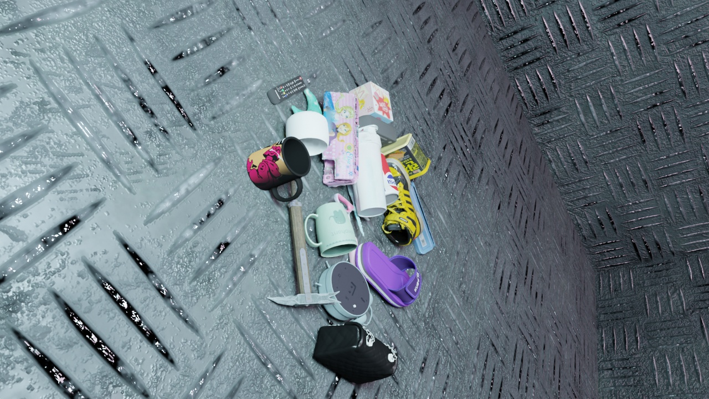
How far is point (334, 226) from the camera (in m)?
1.065
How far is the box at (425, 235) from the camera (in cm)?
150.5
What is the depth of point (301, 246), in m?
1.025
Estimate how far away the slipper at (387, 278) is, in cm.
124.7
